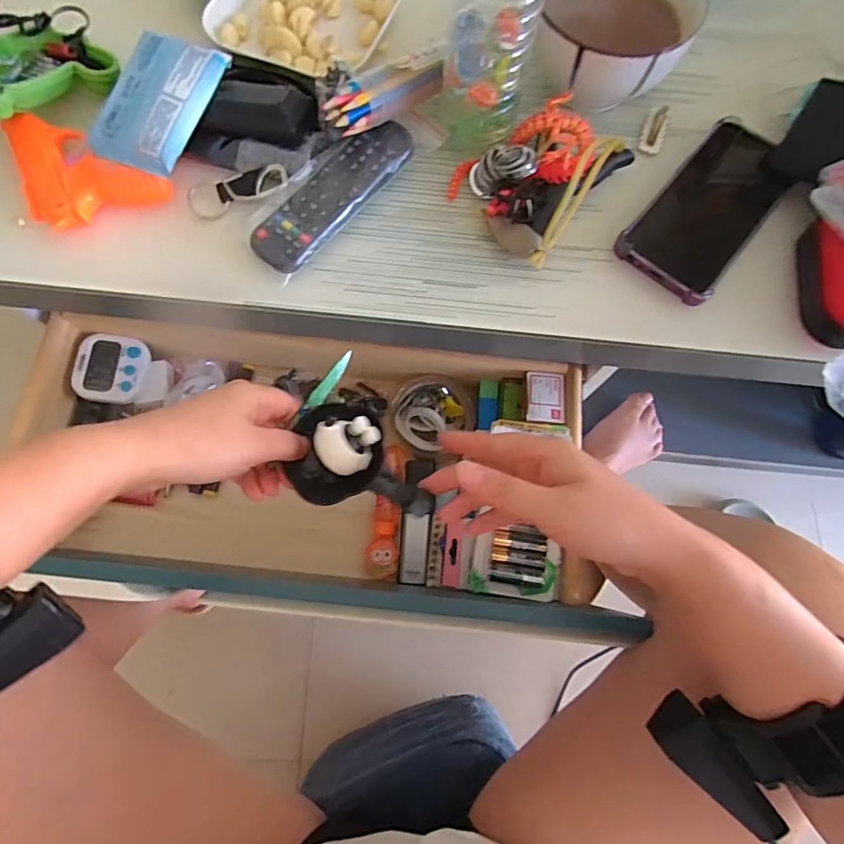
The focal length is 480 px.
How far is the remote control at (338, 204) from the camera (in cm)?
36.5
